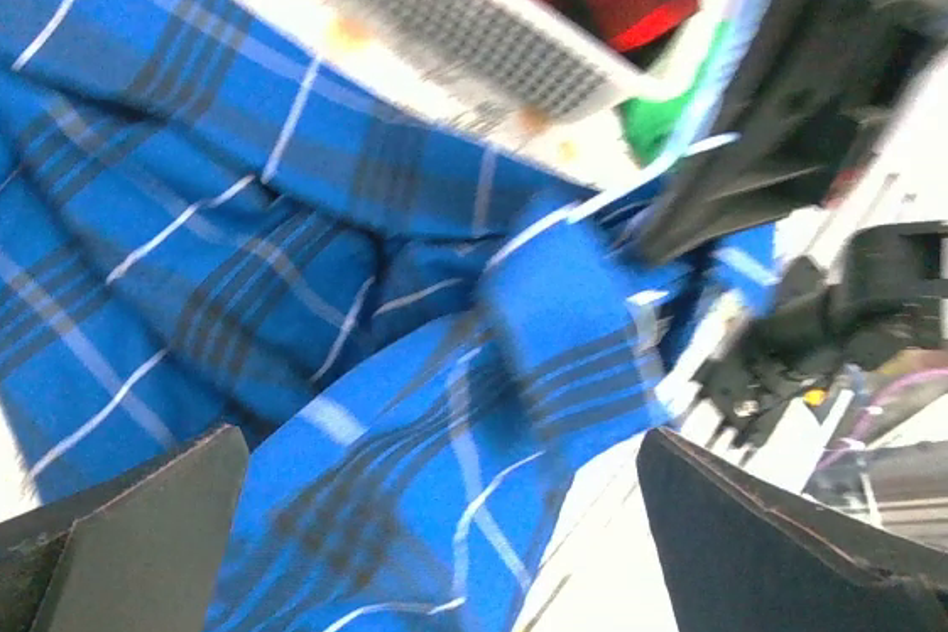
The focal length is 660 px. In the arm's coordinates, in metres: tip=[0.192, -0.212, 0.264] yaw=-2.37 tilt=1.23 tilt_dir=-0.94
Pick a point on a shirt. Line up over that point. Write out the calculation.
Shirt: at (198, 235)
Spot straight below the gripper: (344, 487)
Gap right in the image ≈ -0.061 m
Gap up in the image ≈ 0.148 m
Image right, in the arm's axes = (cos(yaw), sin(yaw)) = (cos(-2.37), sin(-2.37)) = (-0.717, -0.697)
Image up, in the arm's axes = (-sin(yaw), cos(yaw)) = (0.697, -0.717)
Move = gap right * image right + gap up * image up = -0.061 * (-0.717, -0.697) + 0.148 * (0.697, -0.717) = (0.147, -0.064) m
Target = tip + move = (0.192, -0.212) + (0.147, -0.064) = (0.339, -0.276) m
Length of the move = sqrt(0.147^2 + (-0.064)^2) = 0.160 m
Already lined up (within 0.02 m)? 0.160 >= 0.02, so no
